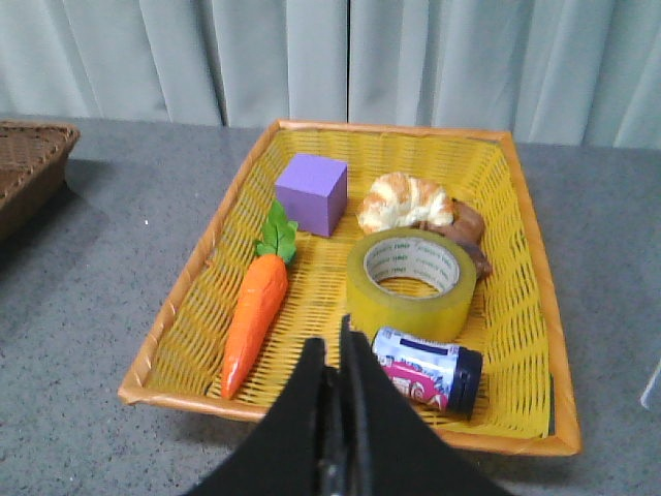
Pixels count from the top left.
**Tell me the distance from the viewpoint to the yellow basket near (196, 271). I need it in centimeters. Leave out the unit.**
43.3

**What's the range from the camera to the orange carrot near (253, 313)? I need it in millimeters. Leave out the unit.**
422

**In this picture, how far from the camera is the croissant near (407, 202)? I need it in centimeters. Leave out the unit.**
51.9

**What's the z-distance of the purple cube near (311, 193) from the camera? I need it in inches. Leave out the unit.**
19.8

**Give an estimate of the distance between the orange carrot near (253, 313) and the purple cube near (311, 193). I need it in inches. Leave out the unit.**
5.6

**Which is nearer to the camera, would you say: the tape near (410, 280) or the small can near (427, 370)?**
small can

